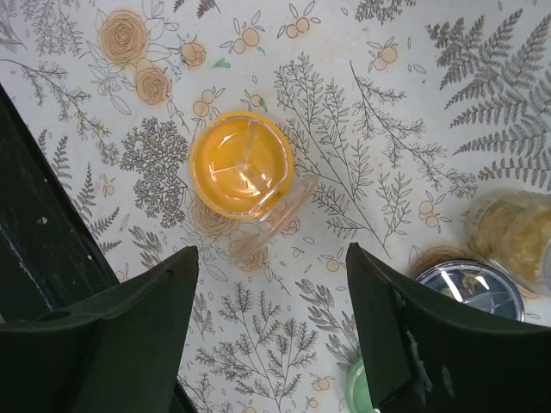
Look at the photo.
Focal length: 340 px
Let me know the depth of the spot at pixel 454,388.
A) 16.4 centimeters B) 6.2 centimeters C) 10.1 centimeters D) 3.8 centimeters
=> B
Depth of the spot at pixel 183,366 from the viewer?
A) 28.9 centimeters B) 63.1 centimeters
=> A
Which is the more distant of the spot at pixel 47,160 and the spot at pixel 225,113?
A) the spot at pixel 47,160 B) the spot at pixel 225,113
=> A
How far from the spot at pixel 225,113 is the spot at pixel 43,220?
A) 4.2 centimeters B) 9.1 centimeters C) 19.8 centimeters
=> C
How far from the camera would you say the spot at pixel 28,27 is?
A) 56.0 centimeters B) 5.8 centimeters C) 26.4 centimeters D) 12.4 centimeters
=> C
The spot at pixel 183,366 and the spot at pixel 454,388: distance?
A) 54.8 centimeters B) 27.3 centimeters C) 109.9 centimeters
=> B
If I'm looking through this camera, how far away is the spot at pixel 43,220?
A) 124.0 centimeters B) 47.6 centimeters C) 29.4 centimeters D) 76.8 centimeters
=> C
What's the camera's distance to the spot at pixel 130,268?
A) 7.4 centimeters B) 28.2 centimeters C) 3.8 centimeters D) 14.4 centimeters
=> B
